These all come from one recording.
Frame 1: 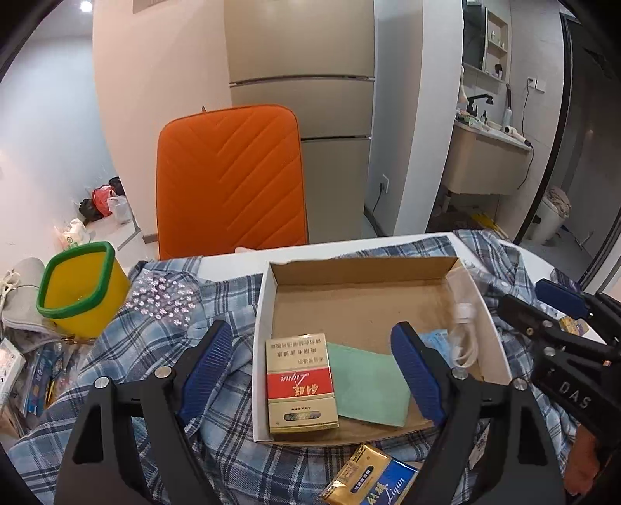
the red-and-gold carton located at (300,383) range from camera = 18.0 cm
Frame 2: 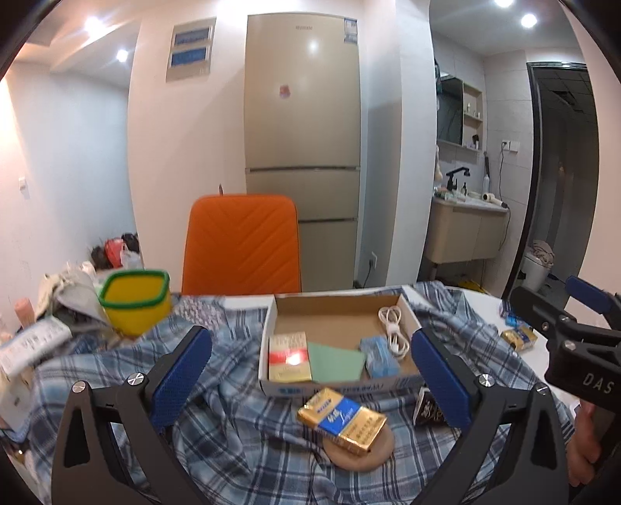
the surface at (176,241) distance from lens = 151.4 cm
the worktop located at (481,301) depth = 46.3 cm
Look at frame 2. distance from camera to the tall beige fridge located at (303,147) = 94.6 cm
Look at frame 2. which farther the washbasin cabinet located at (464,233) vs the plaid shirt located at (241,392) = the washbasin cabinet
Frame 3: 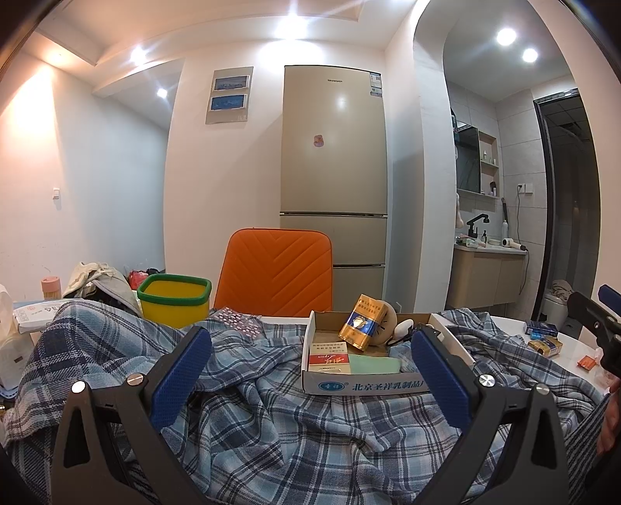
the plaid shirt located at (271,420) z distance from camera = 21.0 cm
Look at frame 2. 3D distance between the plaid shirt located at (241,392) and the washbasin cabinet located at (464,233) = 157.1 cm
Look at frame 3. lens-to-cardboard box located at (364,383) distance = 25.6 cm
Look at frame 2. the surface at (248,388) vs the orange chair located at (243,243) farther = the orange chair located at (243,243)
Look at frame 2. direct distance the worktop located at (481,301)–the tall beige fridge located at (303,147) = 87.6 cm
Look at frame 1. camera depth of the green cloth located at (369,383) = 19.4 cm
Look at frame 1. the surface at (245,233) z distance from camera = 52.8 cm
